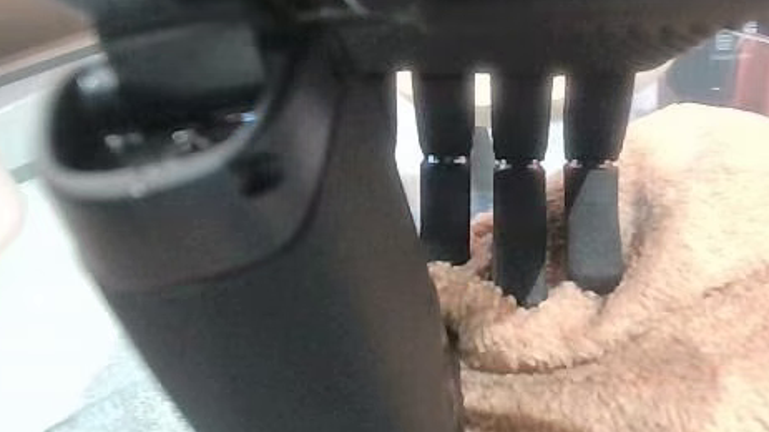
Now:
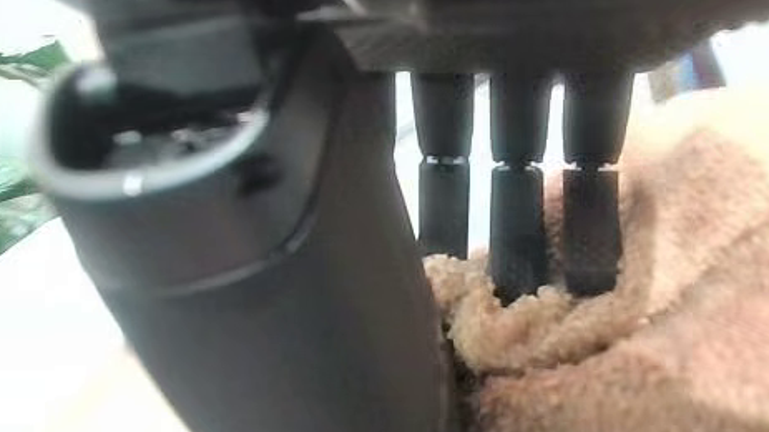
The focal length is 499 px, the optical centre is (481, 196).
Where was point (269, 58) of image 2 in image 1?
on the gripper
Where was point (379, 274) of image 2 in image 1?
on the gripper
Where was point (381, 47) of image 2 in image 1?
on the gripper
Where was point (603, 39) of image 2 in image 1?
on the gripper
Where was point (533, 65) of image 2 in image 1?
on the gripper
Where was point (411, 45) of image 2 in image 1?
on the gripper
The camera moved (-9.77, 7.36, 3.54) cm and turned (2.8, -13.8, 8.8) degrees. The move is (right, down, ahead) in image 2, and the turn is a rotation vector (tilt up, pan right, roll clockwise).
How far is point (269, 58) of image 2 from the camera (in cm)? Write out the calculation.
Match in image 1: it moves with the camera, so can't triangulate
Estimated depth ≈ 4.8 cm
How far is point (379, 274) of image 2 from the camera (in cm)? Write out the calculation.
Match in image 1: it moves with the camera, so can't triangulate
Estimated depth ≈ 6.0 cm
